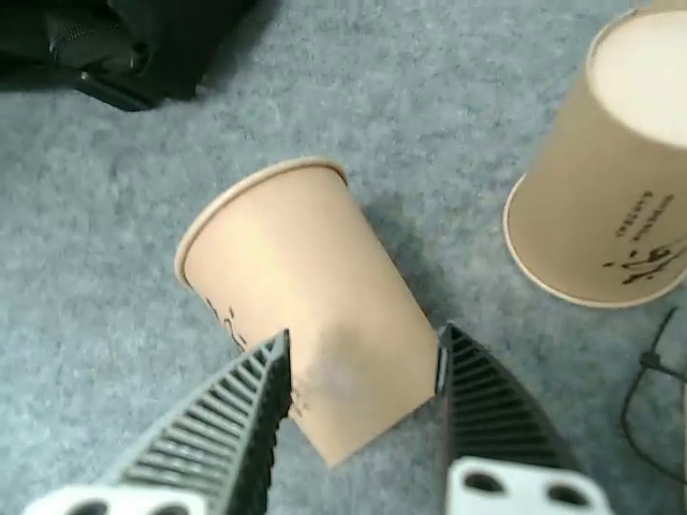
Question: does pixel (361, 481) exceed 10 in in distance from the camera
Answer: Nope

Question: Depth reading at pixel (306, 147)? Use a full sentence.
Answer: The z-distance from the camera to pixel (306, 147) is 10.2 in.

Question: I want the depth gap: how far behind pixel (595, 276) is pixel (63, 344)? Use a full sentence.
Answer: From the viewpoint, pixel (63, 344) is farther than pixel (595, 276) by approximately 2.1 in.

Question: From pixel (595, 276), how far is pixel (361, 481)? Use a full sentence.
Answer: Taking depth into account, pixel (595, 276) and pixel (361, 481) are 4.6 in apart.

